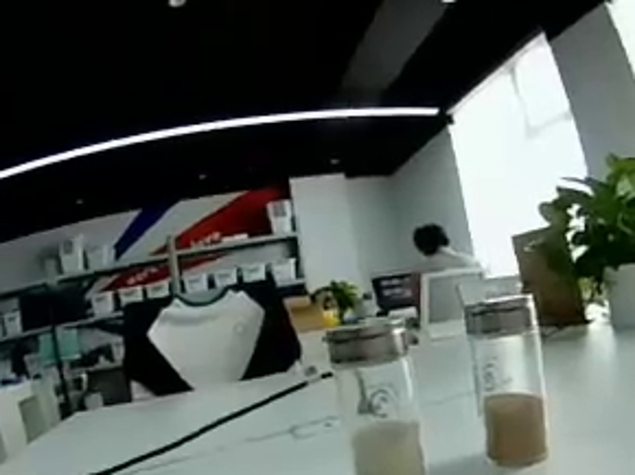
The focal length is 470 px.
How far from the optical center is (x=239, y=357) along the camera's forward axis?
1149 mm

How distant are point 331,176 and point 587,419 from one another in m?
5.304

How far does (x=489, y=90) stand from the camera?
12.152 ft

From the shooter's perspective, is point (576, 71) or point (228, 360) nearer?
point (228, 360)

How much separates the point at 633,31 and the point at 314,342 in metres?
2.835

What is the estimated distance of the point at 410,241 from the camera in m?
5.441

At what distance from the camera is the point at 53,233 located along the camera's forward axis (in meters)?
4.893

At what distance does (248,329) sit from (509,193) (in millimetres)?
3057

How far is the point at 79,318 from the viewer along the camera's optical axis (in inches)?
132.63

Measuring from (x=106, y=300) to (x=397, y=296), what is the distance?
10.943ft

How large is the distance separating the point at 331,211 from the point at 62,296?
3152mm

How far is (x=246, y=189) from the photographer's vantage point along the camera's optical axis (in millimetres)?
5450

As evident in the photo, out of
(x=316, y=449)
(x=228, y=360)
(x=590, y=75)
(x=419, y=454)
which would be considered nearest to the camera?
(x=419, y=454)

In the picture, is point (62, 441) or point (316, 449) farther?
point (62, 441)

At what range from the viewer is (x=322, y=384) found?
79.4 centimetres

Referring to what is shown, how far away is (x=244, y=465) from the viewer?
400 mm

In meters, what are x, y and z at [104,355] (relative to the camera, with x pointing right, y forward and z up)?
(-2.399, 4.613, -1.198)

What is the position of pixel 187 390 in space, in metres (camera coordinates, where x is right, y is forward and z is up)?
(-0.332, 1.073, -0.369)

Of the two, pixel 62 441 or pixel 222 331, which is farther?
pixel 222 331

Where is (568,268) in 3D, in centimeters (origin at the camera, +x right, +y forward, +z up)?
(51.2, 84.8, -4.4)

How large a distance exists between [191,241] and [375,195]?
88.96 inches

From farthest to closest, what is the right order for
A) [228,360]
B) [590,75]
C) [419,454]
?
1. [590,75]
2. [228,360]
3. [419,454]

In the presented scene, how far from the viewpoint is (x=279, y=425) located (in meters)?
0.536
